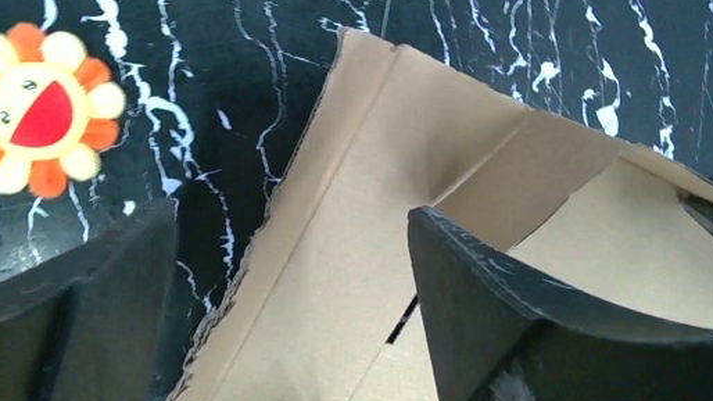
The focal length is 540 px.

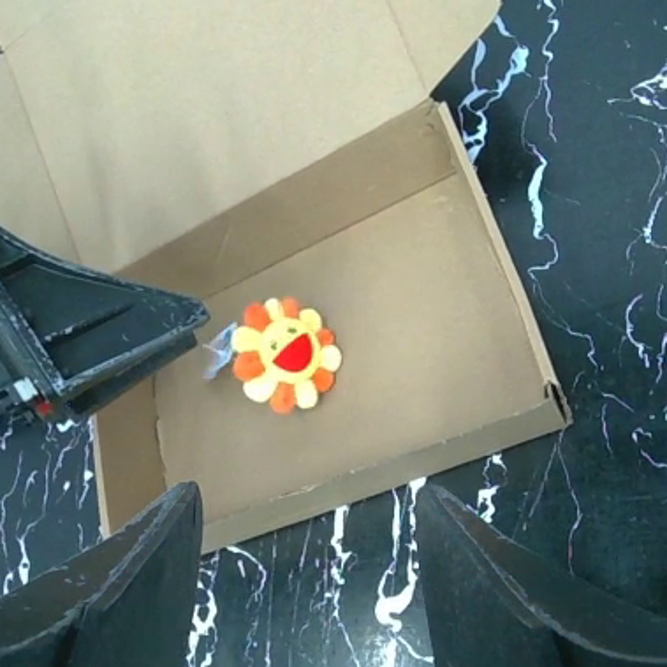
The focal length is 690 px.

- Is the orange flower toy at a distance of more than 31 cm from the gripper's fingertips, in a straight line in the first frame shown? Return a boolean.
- False
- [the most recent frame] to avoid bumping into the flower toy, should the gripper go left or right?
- Right
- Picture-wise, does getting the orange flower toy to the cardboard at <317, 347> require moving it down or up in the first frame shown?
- Down
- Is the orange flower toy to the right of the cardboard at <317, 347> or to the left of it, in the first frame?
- Left
